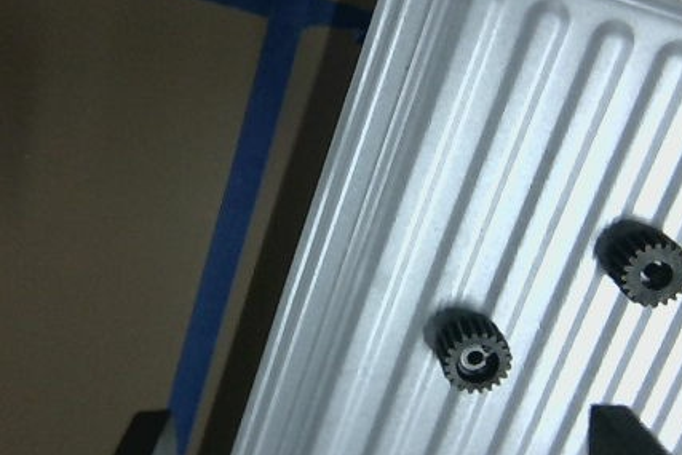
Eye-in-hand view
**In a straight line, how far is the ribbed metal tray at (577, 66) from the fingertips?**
12.1 cm from the fingertips.

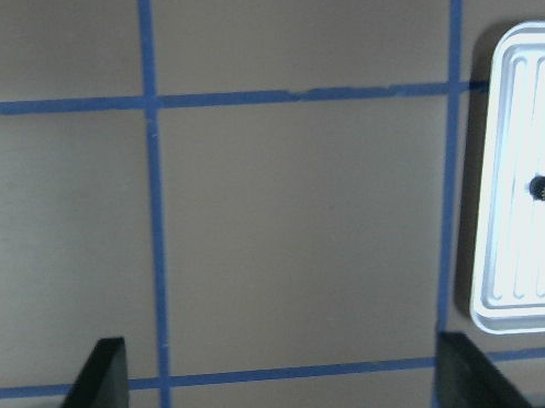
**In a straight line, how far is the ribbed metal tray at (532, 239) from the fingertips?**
36.3 cm from the fingertips.

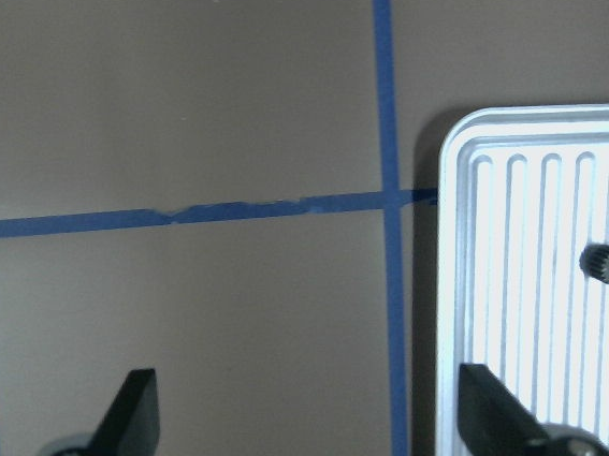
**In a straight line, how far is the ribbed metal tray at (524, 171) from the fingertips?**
19.9 cm from the fingertips.

